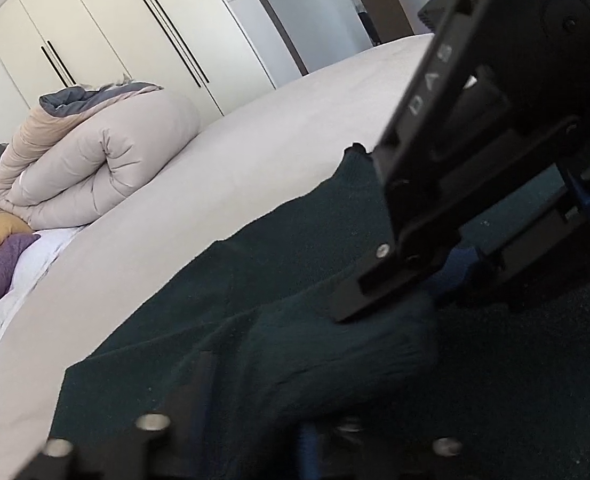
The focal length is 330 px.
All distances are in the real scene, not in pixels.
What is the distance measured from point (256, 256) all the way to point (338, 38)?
11.220 ft

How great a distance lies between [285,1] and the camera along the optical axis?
101.44 inches

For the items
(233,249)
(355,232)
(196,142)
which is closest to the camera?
(355,232)

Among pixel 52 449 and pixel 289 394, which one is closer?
pixel 52 449

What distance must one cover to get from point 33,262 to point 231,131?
25.89 inches

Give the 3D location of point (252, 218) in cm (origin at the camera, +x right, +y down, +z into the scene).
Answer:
(-4.1, -2.1, 31.3)

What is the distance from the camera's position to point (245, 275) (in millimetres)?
221

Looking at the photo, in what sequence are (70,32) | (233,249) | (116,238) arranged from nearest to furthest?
(233,249)
(116,238)
(70,32)

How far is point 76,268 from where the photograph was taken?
1.706 feet

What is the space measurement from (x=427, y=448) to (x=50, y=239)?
1.054 m

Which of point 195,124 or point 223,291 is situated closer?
point 223,291

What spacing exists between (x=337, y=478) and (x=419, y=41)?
1.140m

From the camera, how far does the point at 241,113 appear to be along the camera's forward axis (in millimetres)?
1056

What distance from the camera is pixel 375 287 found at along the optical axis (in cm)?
10.9

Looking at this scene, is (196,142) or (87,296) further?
(196,142)

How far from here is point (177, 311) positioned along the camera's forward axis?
21.4 cm

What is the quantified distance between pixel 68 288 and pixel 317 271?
46.2cm

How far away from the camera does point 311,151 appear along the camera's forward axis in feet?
1.288

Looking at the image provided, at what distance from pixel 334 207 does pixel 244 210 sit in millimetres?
124

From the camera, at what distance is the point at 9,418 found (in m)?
0.218

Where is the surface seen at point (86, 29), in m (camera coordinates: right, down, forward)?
(-1.274, -1.439, 1.487)

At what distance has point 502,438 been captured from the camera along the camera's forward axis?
81 millimetres

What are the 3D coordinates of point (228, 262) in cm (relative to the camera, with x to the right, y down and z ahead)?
(-5.0, 1.7, 24.1)
